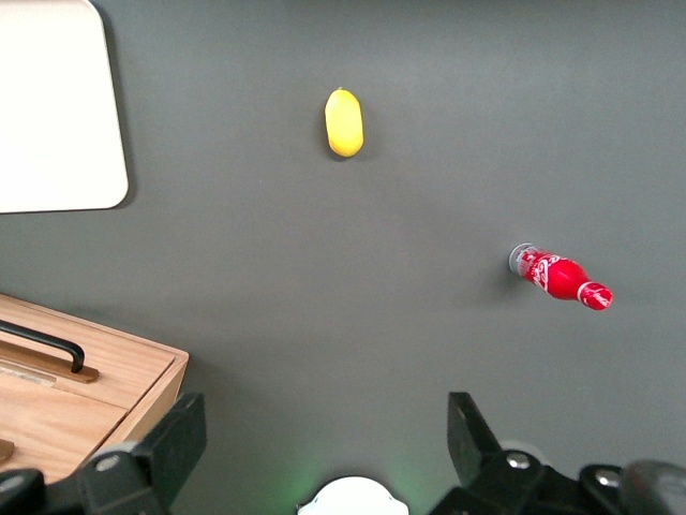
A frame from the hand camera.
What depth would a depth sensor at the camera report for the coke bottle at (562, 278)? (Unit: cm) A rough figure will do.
around 49 centimeters

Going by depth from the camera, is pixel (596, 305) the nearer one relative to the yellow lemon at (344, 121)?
yes

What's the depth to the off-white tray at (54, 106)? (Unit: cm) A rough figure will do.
around 53 centimeters

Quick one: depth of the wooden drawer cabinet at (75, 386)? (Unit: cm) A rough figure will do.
around 47 centimeters

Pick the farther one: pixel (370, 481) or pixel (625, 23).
pixel (370, 481)

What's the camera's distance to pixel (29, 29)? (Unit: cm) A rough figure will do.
around 52 centimeters

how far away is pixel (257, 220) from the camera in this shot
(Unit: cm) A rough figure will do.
around 59 centimeters

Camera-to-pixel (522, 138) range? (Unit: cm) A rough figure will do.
around 58 centimeters

